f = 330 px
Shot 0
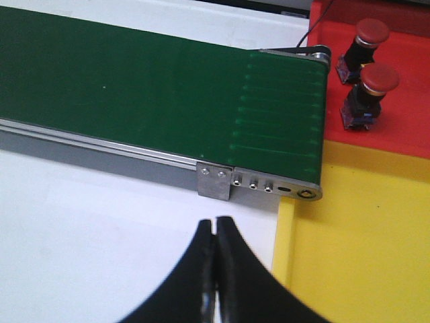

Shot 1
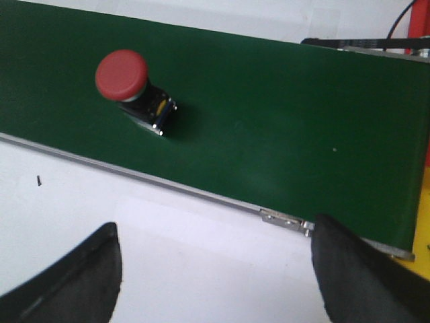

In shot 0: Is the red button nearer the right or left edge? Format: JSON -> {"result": "right"}
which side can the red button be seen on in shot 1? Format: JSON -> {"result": "left"}
